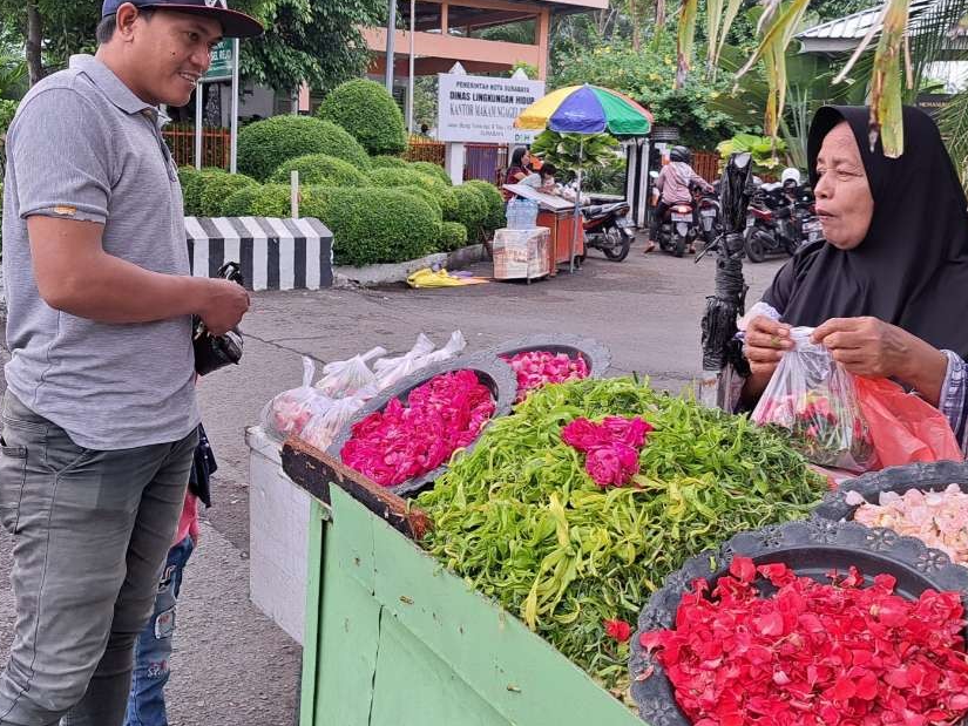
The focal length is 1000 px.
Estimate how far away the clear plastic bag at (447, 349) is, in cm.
314.2
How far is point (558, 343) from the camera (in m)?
2.869
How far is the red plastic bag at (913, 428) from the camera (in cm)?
212.9
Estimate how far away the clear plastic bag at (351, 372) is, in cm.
308.6
